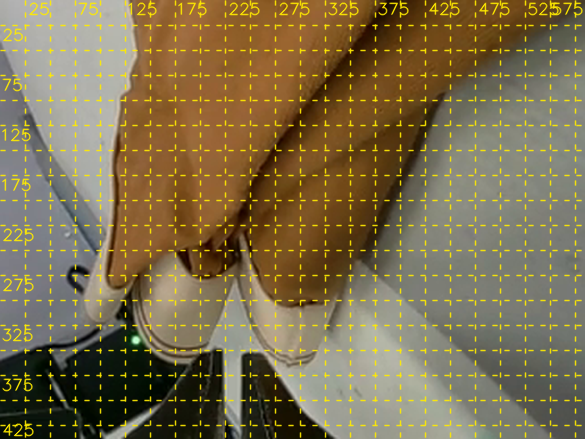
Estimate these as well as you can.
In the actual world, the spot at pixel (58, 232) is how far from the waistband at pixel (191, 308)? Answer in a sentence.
The distance is about 64.3 centimetres.

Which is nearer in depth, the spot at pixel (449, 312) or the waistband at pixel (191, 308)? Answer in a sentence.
The closer one is the spot at pixel (449, 312).

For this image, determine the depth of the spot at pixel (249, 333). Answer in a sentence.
The camera is 29.7 centimetres from the spot at pixel (249, 333).

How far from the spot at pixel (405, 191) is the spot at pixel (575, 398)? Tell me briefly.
About 4.5 centimetres, straight-line.

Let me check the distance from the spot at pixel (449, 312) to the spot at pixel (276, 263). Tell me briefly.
About 3.7 centimetres.

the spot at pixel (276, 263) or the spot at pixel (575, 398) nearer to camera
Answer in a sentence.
The spot at pixel (575, 398) is closest.

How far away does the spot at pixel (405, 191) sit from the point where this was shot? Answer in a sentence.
I'd estimate 13.5 centimetres.

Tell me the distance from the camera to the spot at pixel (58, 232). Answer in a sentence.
It's 78.4 centimetres away.

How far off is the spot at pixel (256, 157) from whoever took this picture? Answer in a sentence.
It's 12.5 centimetres away.

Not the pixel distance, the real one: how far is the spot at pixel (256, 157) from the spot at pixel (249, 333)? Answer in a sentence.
They're about 18.2 centimetres apart.

